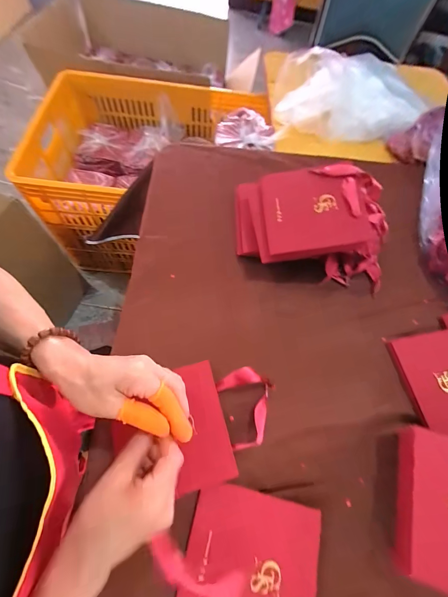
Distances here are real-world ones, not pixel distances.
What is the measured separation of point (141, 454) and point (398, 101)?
0.89 m

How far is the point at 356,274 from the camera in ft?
1.46

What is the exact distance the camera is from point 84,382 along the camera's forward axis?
0.23 metres

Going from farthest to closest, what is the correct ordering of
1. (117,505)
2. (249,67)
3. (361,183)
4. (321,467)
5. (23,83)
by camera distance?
(23,83)
(249,67)
(361,183)
(321,467)
(117,505)

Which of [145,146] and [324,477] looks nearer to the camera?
[324,477]

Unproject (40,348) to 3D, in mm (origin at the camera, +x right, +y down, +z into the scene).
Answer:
(-169, 46, 248)

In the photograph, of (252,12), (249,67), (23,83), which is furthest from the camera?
(252,12)

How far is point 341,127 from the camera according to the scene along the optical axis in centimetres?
67.0

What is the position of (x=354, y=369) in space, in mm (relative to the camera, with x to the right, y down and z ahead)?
(190, 103, 390)

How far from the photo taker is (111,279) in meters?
1.00

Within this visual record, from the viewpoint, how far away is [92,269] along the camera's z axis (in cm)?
99.2

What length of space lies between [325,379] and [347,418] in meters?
0.06

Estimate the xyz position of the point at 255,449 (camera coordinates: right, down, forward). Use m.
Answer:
(0.041, 0.198, 0.353)

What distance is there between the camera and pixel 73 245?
85.5 cm

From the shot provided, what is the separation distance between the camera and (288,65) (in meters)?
0.66

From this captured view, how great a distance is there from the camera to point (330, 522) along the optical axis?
318 millimetres

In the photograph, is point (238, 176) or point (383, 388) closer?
point (383, 388)

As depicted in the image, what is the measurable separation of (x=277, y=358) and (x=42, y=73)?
1.28 m

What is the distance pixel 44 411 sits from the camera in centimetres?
23.7

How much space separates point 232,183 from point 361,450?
49.0cm

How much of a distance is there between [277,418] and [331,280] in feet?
0.76

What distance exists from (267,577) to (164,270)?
1.289ft

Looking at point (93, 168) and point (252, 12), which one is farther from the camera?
point (252, 12)
